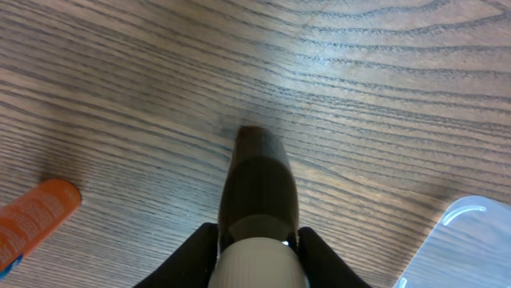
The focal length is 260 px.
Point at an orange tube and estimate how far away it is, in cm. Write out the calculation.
Location: (34, 215)
Opposite edges: (10, 204), (43, 239)
Span in the image = √((43 - 10)² + (239 - 204)²) = 48 px
Actual span ≈ 2.6 cm
Distance = focal length × actual span / span in the image = 260 × 2.6 / 48 = 14.1 cm
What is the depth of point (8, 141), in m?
0.159
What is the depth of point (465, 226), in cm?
19.2
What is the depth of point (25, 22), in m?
0.139
